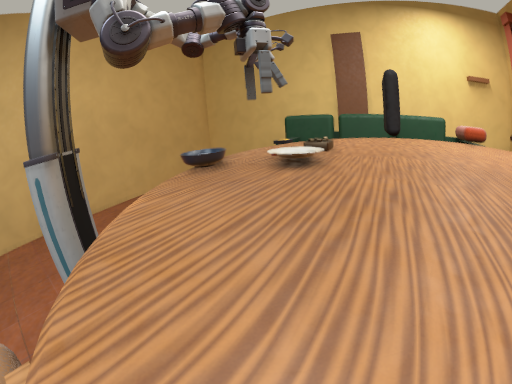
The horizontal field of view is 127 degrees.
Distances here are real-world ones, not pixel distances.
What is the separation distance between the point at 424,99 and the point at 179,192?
12.478 feet

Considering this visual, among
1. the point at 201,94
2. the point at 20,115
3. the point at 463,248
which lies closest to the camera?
the point at 463,248

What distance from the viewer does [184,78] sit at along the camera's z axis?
4034mm

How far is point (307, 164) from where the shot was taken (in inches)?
26.27

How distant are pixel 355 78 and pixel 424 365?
3859mm

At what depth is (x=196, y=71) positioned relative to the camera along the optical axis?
4288 millimetres

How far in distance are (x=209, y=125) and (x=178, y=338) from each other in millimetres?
4955

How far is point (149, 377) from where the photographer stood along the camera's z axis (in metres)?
0.095

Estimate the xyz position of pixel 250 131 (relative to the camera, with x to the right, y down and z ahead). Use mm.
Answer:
(-106, -1162, 4326)

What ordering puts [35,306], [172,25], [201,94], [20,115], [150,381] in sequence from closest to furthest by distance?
[150,381] → [172,25] → [35,306] → [20,115] → [201,94]

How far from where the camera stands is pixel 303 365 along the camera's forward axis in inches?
4.11

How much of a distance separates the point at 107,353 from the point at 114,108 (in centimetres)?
369.1

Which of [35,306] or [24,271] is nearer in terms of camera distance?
[35,306]

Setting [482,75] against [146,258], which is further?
[482,75]

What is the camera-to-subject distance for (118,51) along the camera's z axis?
29.3cm

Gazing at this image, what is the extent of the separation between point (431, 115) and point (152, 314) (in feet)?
13.086

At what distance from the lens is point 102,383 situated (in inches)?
3.25

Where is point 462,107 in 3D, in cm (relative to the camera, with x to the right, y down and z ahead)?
(319.3, -130.7, 237.6)

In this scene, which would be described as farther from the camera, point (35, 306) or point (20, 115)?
point (20, 115)

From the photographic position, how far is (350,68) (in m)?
3.086

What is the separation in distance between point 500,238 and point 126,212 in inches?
23.08

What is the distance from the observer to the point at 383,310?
5.25 inches

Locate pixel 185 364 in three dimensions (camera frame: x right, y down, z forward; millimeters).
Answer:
(-43, 104, 108)
